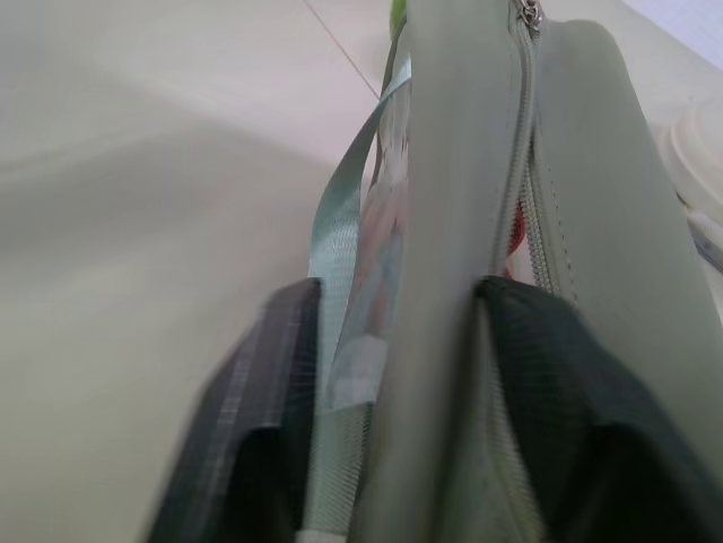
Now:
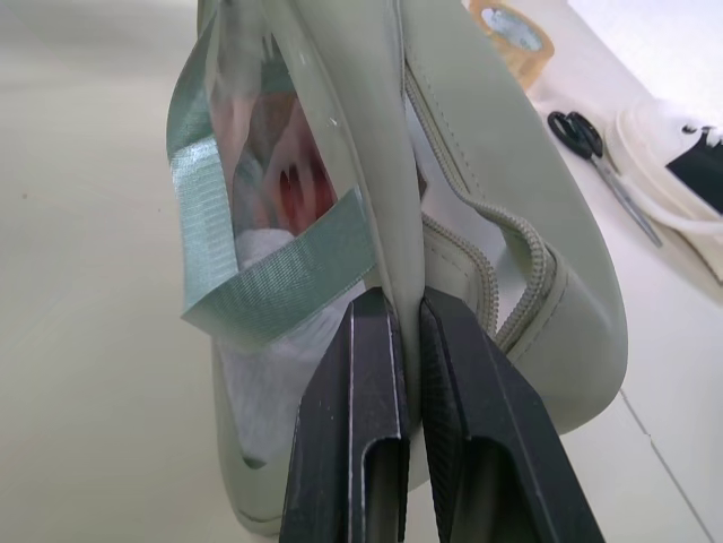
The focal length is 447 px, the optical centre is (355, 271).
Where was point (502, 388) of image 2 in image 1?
on the gripper
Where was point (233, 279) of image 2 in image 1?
moved
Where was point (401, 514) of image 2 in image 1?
on the gripper
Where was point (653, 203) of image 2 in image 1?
out of view
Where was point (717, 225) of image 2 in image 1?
out of view
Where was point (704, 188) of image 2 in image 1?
out of view
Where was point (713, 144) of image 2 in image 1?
out of view
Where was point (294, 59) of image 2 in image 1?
moved
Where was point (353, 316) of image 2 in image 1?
on the gripper
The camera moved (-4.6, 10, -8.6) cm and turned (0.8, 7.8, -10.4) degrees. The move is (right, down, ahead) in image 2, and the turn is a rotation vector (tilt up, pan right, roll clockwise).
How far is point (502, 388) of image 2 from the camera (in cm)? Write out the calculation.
Same point in image 1: it moves with the camera, so can't triangulate
Depth by eye ≈ 6.4 cm
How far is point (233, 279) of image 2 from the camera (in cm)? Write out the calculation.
Same point in image 1: it moved, so can't triangulate
Depth by eye ≈ 12.6 cm
